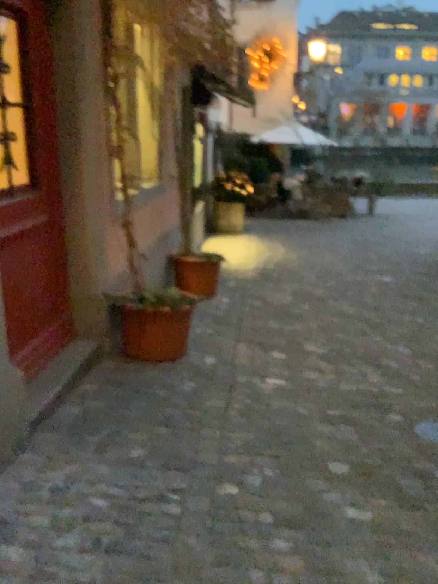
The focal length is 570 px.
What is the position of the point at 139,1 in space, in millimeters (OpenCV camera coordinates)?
(-470, -1728, 3410)

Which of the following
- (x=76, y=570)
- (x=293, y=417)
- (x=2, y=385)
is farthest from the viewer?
(x=293, y=417)

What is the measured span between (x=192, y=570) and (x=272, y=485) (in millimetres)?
566

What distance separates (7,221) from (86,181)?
30.0 inches

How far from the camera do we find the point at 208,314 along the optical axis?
15.3 ft

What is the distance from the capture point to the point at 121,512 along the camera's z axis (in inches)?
78.6

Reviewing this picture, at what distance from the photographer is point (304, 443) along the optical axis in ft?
8.37

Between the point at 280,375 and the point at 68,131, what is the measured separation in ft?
6.08

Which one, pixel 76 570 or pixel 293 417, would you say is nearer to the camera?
pixel 76 570

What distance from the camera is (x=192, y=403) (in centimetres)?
293

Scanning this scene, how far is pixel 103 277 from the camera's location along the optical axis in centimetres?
352

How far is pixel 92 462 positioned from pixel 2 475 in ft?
1.13

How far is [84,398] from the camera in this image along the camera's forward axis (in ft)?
9.58

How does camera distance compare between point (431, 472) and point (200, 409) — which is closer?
point (431, 472)

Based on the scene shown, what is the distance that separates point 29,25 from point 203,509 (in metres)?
2.38

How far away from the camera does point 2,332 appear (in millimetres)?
2277

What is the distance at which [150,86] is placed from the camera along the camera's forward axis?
4.63m

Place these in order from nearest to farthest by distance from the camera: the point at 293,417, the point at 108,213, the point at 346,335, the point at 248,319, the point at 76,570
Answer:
the point at 76,570 → the point at 293,417 → the point at 108,213 → the point at 346,335 → the point at 248,319

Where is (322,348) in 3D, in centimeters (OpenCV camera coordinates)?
(72, 39, 393)

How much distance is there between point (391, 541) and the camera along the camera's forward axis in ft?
6.20

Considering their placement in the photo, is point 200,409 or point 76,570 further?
point 200,409

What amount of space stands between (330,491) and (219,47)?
3353mm

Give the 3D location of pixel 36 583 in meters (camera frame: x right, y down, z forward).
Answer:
(-0.53, 0.85, 1.65)
